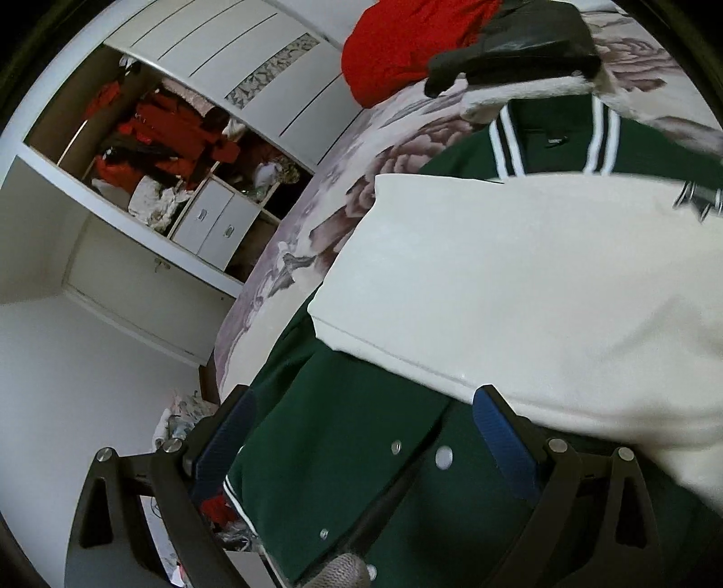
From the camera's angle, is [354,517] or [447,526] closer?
[447,526]

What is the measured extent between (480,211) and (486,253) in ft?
0.159

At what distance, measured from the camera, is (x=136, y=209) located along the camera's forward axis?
40.72 inches

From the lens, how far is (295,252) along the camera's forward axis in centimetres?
61.8

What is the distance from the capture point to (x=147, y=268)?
194.0 centimetres

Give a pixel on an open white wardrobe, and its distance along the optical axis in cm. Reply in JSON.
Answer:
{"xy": [171, 149], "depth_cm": 102.5}

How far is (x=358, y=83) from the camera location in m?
0.839

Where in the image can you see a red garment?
[398,40]

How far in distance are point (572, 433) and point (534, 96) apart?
1.169 ft

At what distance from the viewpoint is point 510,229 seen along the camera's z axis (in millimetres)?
199

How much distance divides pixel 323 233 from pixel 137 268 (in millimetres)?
2421

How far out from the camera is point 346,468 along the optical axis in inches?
8.44

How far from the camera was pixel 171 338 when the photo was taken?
7.179 feet

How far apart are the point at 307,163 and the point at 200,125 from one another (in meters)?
0.663

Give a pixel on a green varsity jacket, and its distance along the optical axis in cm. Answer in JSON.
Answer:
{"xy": [361, 452], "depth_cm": 21.5}

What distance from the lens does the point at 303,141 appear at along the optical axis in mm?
1272

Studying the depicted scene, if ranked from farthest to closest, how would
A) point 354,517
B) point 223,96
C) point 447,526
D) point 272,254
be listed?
point 223,96 → point 272,254 → point 354,517 → point 447,526

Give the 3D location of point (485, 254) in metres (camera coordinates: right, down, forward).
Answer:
(0.096, -0.038, 0.204)

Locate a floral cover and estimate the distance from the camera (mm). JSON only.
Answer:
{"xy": [361, 190], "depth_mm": 517}

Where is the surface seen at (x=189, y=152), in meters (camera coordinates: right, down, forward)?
(-0.935, -0.794, 1.078)
